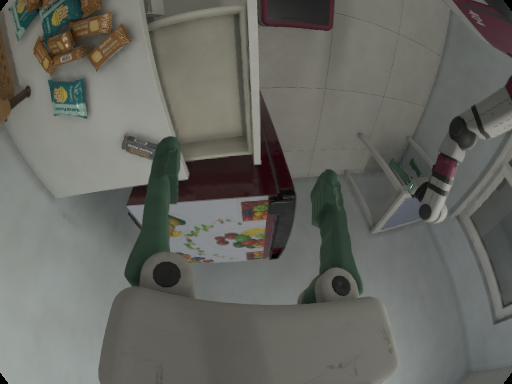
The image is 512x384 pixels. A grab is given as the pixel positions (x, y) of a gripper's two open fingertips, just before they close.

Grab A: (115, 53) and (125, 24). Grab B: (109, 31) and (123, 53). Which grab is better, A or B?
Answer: B

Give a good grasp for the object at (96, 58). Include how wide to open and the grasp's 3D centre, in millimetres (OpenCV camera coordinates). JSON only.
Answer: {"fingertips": [[103, 37], [117, 58]], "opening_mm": 63, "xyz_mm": [-290, -286, 215]}

